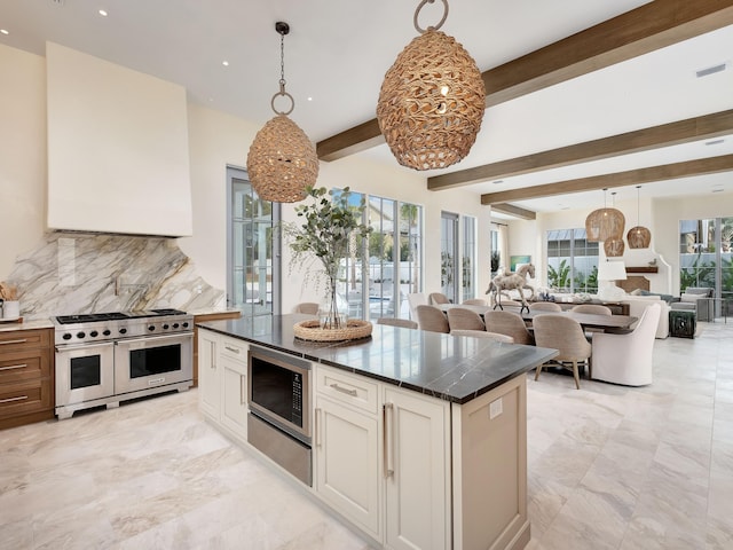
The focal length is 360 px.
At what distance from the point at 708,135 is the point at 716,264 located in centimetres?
706

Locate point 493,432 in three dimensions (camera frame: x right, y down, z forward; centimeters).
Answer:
(54, 67, 155)

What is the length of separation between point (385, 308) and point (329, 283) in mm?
4553

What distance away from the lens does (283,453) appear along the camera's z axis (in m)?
2.21

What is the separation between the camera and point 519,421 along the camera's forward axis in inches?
68.6

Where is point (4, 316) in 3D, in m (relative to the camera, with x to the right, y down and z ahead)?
(-3.17, 0.37, 3.19)

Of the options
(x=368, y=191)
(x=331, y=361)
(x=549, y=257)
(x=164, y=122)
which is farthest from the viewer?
(x=549, y=257)

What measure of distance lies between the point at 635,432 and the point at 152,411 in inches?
167

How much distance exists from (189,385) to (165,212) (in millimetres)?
1880

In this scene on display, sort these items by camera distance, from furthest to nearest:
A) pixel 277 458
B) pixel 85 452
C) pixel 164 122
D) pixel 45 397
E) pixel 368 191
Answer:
pixel 368 191 > pixel 164 122 > pixel 45 397 > pixel 85 452 > pixel 277 458

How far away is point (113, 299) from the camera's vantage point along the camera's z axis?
392 cm

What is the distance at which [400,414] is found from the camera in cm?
155

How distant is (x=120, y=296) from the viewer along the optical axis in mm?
3963

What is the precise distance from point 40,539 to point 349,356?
179cm

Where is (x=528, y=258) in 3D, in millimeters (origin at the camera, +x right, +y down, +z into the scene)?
(5533, -567, 12438)

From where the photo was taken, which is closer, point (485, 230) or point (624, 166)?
point (624, 166)

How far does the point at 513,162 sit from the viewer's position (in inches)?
250

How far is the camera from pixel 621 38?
2.75 metres

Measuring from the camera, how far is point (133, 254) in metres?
4.03

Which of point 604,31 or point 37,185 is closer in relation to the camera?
point 604,31

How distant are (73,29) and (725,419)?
6528 millimetres

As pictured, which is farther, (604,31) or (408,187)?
(408,187)

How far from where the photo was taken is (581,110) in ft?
14.5
